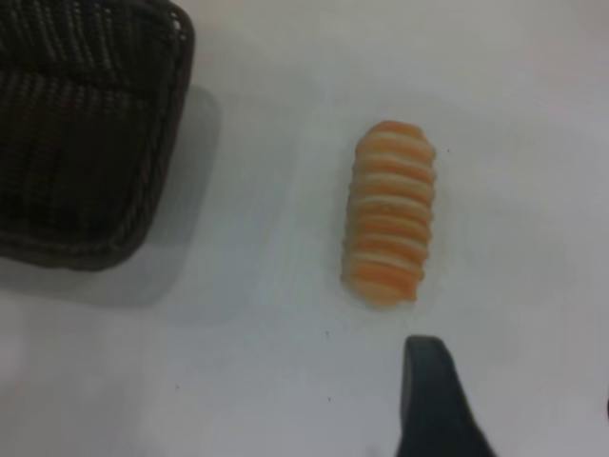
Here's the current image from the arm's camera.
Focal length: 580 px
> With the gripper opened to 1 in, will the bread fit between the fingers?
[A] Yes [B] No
B
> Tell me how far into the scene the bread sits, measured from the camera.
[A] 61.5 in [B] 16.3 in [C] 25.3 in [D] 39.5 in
B
